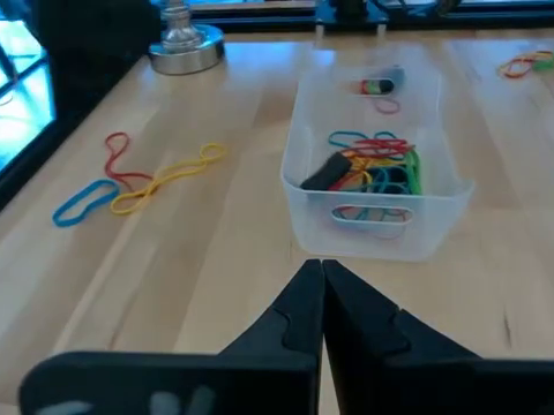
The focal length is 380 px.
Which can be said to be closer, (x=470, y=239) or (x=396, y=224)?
(x=396, y=224)

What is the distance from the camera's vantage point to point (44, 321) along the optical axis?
296 mm

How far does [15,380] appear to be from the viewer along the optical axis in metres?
0.263

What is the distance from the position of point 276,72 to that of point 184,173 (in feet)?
0.855

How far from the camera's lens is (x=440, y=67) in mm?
556

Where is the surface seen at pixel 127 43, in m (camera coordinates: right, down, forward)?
(-0.247, -0.272, 0.614)

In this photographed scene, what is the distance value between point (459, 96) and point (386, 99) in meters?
0.099

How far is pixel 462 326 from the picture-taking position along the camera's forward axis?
26.9 centimetres

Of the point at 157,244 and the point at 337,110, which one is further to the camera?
the point at 337,110

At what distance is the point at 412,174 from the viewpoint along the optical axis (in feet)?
1.143

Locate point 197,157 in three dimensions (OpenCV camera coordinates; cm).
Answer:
(-9.3, -5.9, 43.8)

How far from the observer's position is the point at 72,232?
0.365 m

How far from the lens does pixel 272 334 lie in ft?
0.206

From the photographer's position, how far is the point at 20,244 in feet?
1.170

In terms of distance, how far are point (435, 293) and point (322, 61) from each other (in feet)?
1.419

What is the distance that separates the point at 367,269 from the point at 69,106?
0.468 m

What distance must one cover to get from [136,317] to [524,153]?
0.419 m

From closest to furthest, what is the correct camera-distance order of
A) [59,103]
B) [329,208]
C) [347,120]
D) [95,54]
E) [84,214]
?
[329,208], [84,214], [347,120], [59,103], [95,54]

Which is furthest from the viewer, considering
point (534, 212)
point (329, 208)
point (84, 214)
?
point (84, 214)

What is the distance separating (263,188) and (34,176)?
10.80 inches

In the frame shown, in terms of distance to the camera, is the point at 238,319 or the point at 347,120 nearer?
the point at 238,319

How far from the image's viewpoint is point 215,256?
0.332 meters

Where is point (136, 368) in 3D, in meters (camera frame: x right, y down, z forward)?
(-0.013, 0.015, 0.035)
